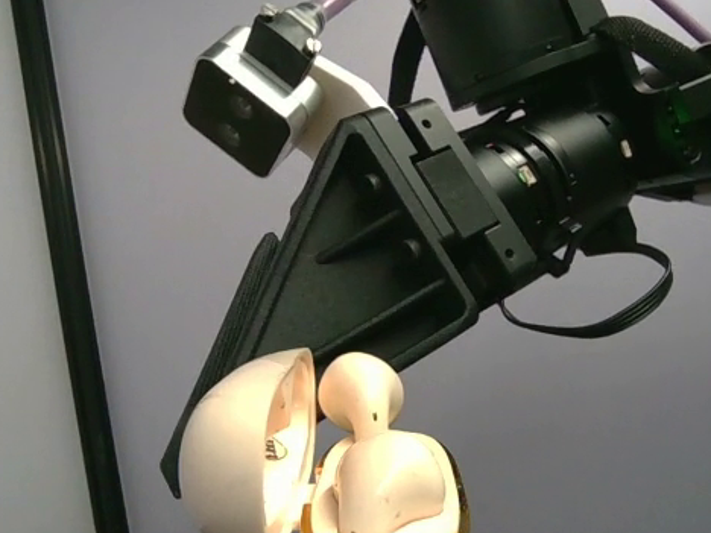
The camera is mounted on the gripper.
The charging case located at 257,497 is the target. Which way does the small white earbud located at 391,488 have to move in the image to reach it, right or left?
Left.
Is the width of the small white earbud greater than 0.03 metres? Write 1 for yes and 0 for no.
0
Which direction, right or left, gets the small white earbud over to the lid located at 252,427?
Left.
